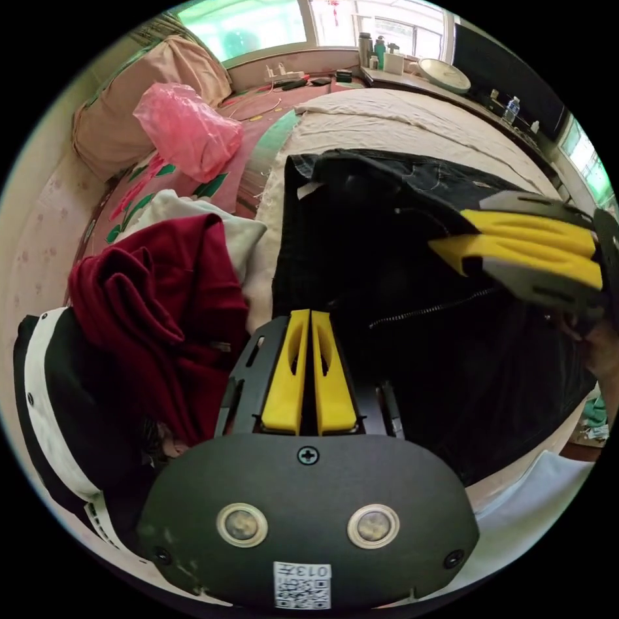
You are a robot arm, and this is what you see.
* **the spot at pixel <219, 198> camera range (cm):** 42.6
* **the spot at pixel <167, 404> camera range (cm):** 17.9
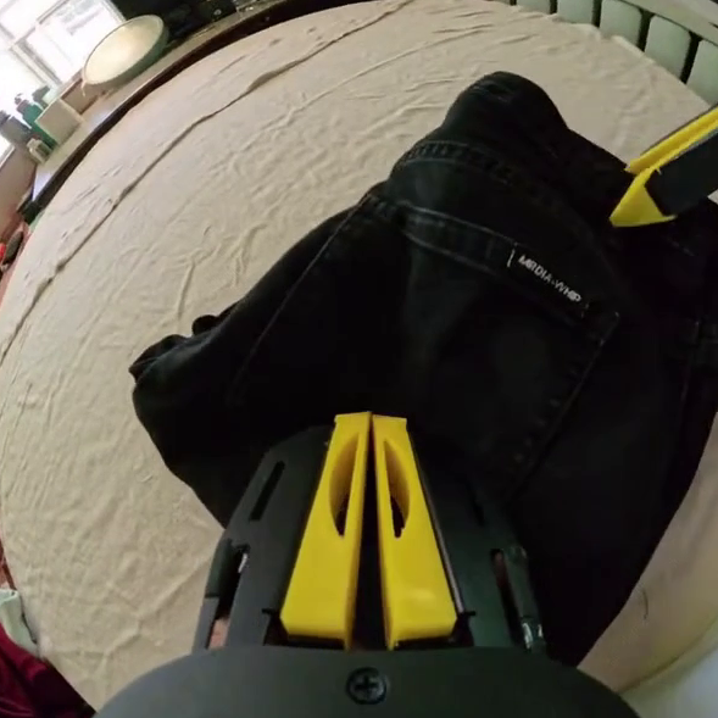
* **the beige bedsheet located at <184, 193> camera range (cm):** 42.8
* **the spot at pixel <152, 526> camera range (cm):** 25.5
